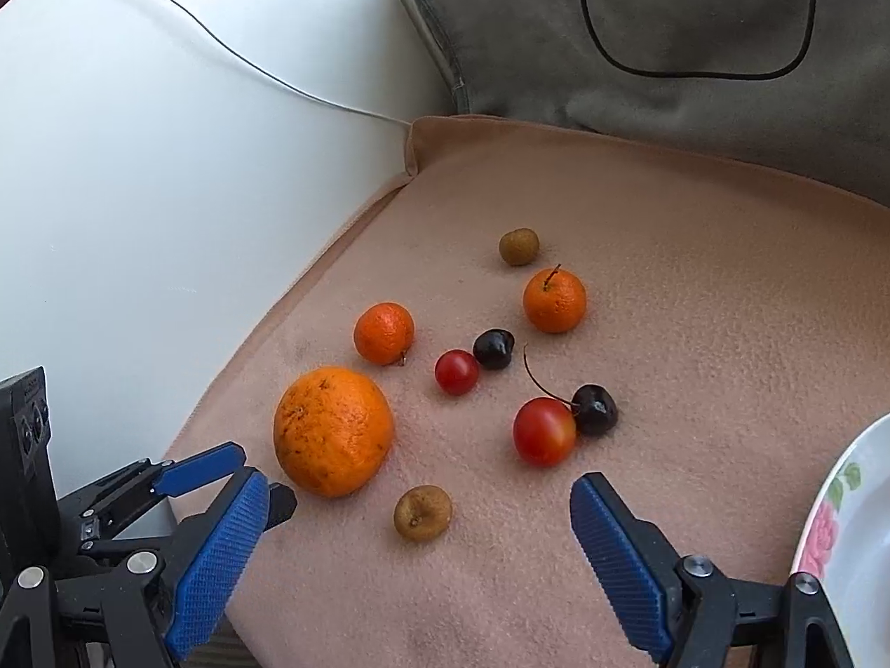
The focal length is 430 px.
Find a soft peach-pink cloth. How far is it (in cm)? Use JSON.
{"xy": [764, 313], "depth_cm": 18.2}
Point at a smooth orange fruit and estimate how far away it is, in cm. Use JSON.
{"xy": [332, 426], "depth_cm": 21.7}
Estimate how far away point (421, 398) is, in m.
0.259
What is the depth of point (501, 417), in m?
0.230
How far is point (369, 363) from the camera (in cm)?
29.5
